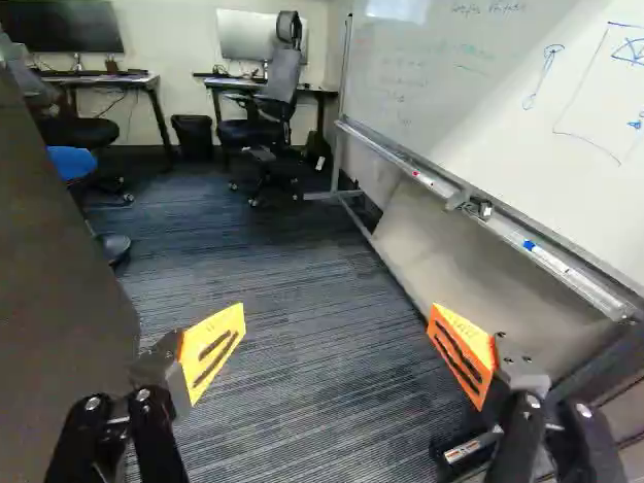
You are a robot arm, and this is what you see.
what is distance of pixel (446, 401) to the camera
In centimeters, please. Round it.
96 centimeters
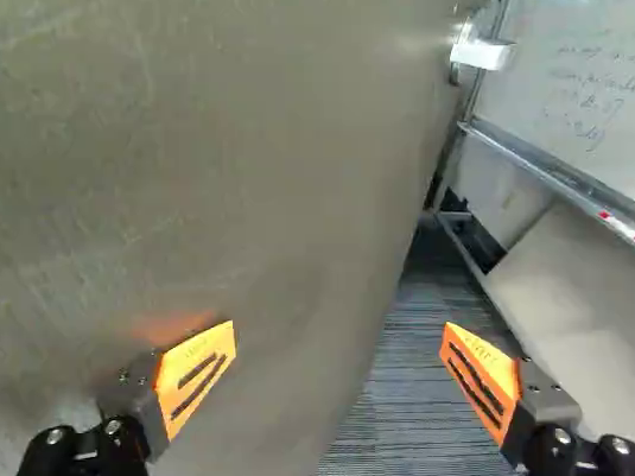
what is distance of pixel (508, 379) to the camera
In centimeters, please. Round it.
12 centimeters
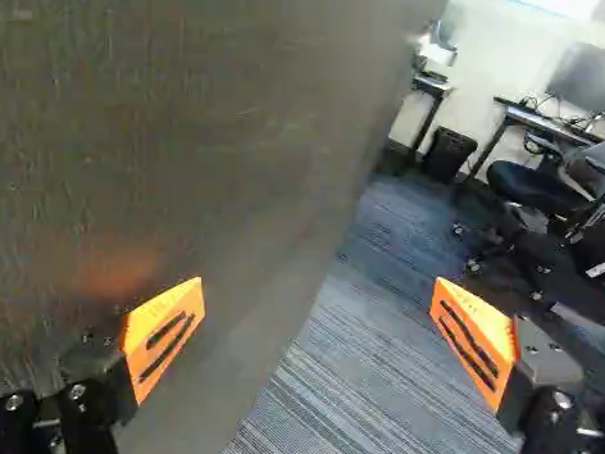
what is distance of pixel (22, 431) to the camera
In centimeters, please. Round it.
10 centimeters
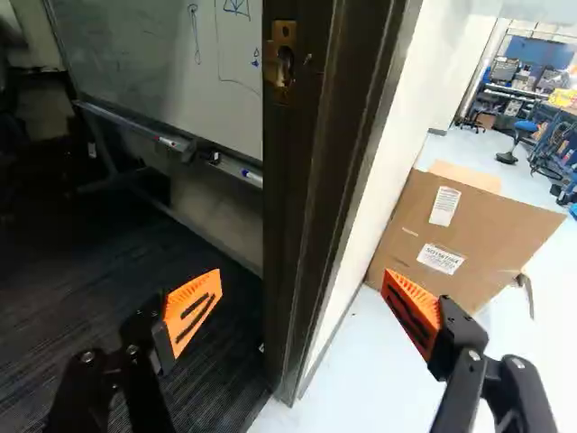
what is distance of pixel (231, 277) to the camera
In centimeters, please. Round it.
127 centimeters
